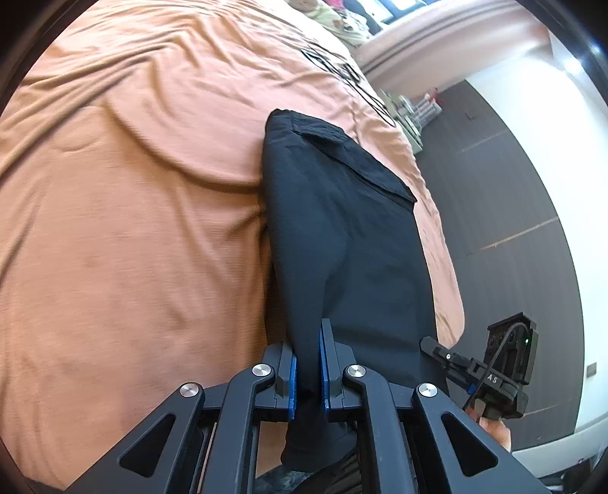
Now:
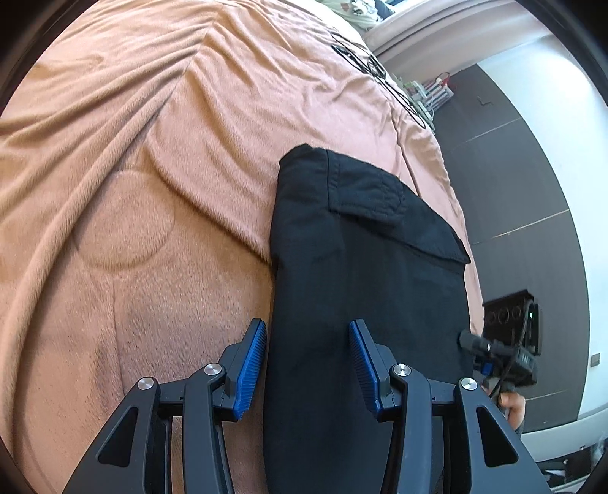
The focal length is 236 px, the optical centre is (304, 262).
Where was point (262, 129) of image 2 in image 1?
[194, 93]
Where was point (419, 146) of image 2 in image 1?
[382, 139]
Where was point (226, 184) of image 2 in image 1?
[150, 118]
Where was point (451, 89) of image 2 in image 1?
[439, 104]
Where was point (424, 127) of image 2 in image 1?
[393, 126]
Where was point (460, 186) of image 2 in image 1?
[447, 200]
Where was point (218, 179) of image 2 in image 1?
[145, 115]
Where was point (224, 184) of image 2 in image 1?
[148, 117]
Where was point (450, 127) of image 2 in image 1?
[438, 142]
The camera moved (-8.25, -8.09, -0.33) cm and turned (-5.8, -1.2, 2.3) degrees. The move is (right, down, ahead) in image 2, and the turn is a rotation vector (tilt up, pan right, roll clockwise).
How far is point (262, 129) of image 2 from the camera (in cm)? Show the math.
Same point in image 1: (194, 93)
Lens distortion: too large to triangulate
Estimated depth ≈ 16.1 cm
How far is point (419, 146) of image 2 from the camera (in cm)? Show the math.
Same point in image 1: (382, 139)
Lens distortion: too large to triangulate
Estimated depth ≈ 45.5 cm
